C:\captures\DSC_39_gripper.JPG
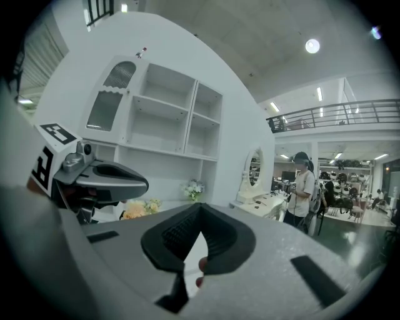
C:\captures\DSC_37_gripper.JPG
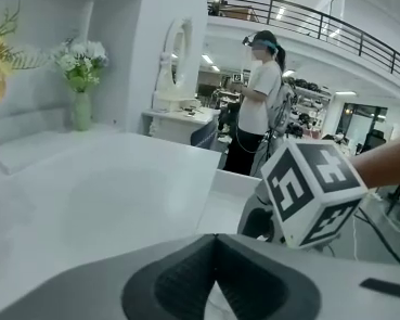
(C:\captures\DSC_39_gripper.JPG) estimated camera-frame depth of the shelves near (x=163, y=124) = 0.76 meters.
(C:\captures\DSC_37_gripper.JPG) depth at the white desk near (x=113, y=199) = 0.26 meters.
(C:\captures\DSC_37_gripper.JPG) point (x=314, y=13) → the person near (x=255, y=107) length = 4.28 meters.
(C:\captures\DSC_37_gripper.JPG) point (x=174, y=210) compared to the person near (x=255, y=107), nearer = Point (x=174, y=210).
